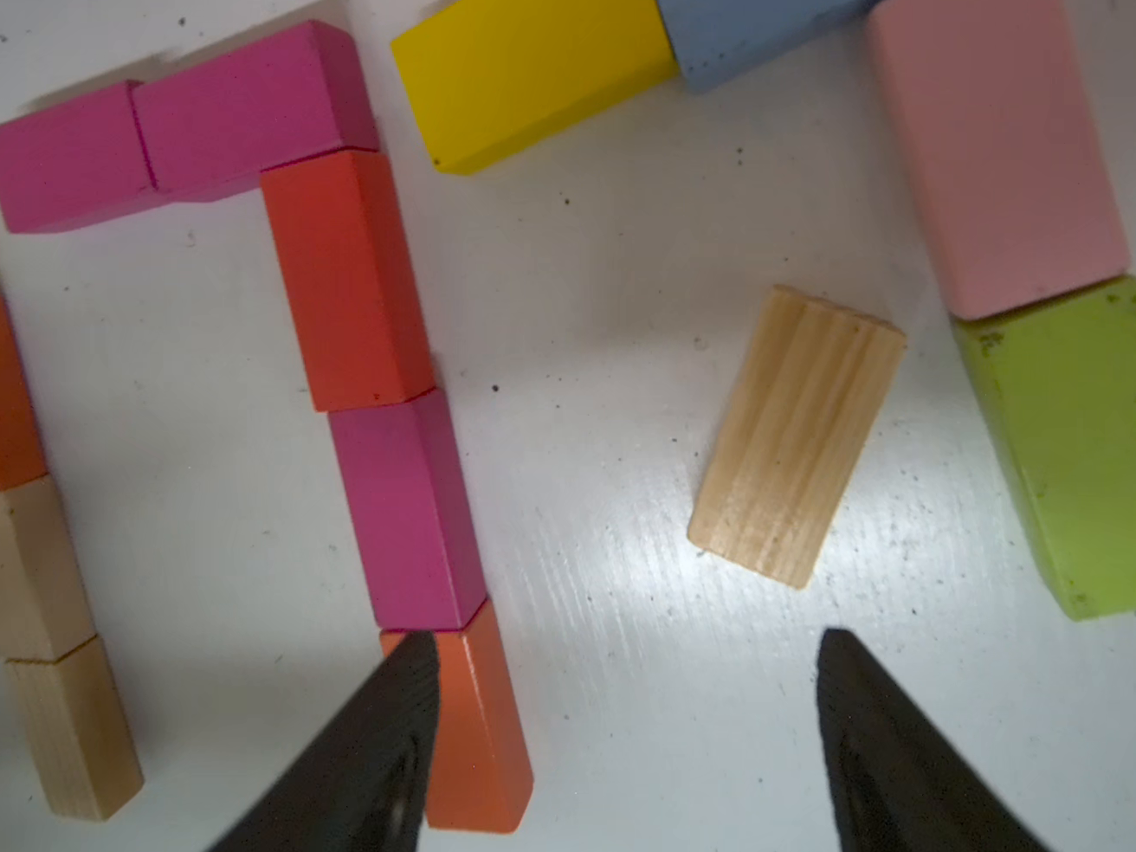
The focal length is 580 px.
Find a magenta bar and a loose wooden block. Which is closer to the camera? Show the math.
Magenta bar: pixel (181, 133), depth ≈ 15.5 cm
Loose wooden block: pixel (797, 441), depth ≈ 13.2 cm
Compare the depths: 13.2 < 15.5
Closer: loose wooden block
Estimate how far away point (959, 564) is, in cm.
14.1
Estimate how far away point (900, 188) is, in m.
0.132
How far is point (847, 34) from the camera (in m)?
0.130
